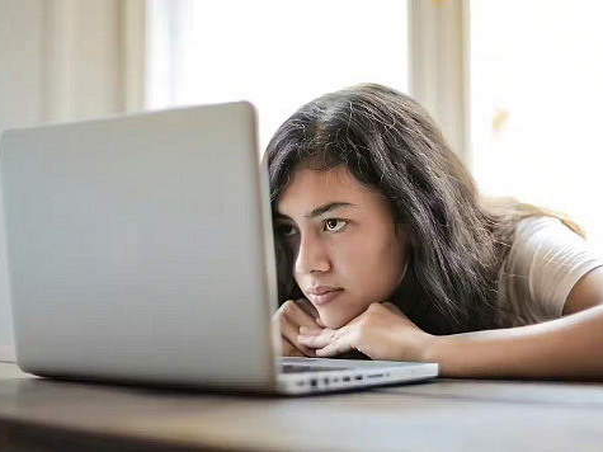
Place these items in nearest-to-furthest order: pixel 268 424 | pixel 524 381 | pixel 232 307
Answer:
pixel 268 424 < pixel 232 307 < pixel 524 381

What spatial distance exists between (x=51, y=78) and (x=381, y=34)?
0.89 metres

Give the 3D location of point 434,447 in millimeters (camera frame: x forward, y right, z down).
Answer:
(533, 69, 115)

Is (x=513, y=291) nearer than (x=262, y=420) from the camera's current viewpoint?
No

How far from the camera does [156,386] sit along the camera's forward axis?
2.90 ft

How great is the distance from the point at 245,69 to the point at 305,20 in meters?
0.22

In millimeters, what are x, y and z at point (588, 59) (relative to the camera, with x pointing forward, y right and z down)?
(2191, 616, -359)

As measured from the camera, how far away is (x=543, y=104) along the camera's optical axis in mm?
2246

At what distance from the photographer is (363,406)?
28.9 inches

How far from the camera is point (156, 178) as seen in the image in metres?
0.83

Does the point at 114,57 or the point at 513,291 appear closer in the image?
the point at 513,291

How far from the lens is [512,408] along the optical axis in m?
0.73

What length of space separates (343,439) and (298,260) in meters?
0.79

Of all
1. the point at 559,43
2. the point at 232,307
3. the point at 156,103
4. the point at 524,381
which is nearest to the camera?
the point at 232,307

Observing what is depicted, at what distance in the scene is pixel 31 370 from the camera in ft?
3.32

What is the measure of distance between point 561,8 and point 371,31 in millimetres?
468

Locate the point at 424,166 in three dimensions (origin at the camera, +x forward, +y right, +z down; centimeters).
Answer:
(145, 17, -8)

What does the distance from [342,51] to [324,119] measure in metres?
1.12

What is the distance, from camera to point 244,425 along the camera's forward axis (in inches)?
24.7

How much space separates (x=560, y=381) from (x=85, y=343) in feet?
1.49

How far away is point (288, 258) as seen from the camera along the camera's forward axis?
1.54 metres

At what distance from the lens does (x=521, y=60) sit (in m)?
2.29

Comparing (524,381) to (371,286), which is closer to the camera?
(524,381)
